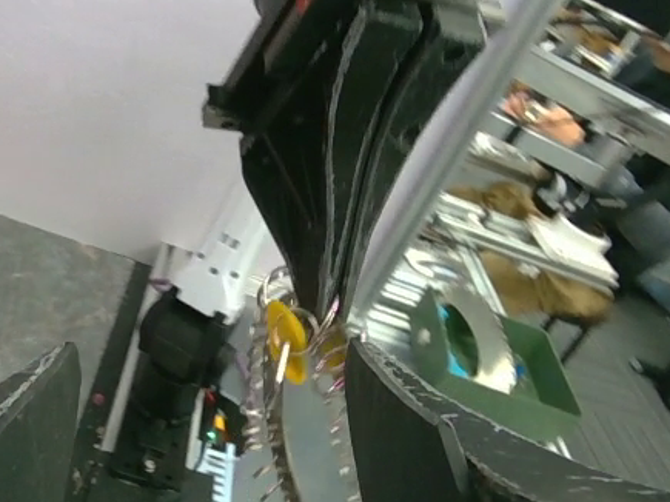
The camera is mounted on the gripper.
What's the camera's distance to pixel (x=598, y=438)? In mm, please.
The camera sees pixel (x=598, y=438) at a depth of 2686 mm.
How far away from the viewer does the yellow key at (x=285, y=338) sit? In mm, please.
The yellow key at (x=285, y=338) appears at a camera distance of 261 mm.
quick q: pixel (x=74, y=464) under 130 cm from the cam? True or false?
true
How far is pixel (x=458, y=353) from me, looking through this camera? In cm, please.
The camera sees pixel (x=458, y=353) at a depth of 100.7 cm.
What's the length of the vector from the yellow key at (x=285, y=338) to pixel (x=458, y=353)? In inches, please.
The vector from the yellow key at (x=285, y=338) to pixel (x=458, y=353) has a length of 30.7 in.
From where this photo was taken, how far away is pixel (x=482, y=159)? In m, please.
The depth of pixel (x=482, y=159) is 1.820 m.
